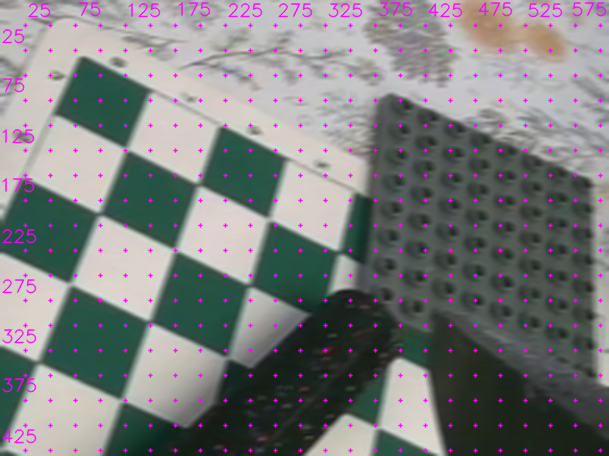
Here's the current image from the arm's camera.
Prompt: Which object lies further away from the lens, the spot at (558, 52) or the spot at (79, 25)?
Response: The spot at (558, 52)

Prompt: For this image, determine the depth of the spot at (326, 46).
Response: Around 21 inches

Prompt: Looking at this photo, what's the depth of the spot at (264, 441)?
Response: Around 14 inches

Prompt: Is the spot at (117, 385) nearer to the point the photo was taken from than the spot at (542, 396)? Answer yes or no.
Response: No

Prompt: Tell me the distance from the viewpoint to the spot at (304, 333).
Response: Around 16 inches

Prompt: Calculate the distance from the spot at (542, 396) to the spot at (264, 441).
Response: Around 10 inches

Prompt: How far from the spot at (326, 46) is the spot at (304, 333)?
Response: Around 7 inches

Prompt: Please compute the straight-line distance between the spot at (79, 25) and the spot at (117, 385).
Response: Around 7 inches

